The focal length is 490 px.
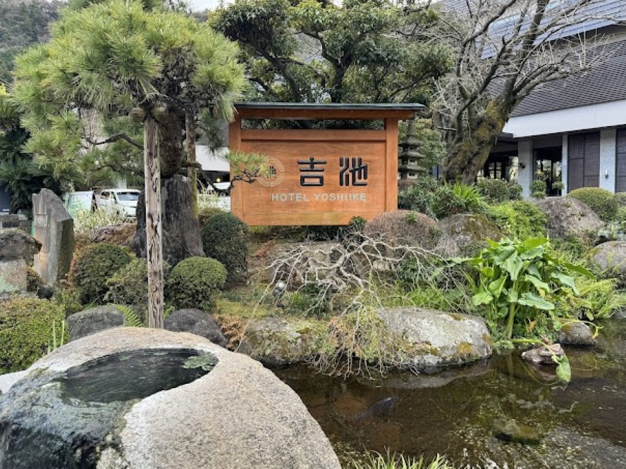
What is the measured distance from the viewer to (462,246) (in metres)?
6.84

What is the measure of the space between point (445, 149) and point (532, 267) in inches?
285

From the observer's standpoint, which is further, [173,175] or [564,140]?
[564,140]

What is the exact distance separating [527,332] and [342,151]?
370 centimetres

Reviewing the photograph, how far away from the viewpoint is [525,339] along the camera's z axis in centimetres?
558

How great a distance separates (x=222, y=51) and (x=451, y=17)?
8.77 metres

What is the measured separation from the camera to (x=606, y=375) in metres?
5.01

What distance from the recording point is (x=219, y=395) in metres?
1.75

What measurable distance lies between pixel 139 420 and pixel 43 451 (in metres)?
0.34

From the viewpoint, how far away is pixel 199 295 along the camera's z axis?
5662 millimetres

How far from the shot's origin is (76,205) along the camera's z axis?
441 inches

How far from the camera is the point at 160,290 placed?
15.7 feet

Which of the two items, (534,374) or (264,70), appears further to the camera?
(264,70)

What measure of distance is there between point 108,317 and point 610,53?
13384mm

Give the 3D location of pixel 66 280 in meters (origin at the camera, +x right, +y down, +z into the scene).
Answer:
(-2.92, 0.55, 5.82)

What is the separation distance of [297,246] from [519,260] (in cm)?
280

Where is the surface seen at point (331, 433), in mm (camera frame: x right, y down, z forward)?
(145, 1549, 3831)

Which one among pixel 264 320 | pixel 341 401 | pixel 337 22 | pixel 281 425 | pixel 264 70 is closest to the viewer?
pixel 281 425

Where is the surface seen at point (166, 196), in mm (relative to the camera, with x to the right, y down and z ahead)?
(-1928, -497, 6480)

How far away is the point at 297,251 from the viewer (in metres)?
6.42

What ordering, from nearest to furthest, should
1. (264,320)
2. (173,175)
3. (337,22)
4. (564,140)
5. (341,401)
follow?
(341,401)
(264,320)
(173,175)
(337,22)
(564,140)

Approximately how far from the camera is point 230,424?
5.43ft

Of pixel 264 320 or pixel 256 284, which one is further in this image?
pixel 256 284
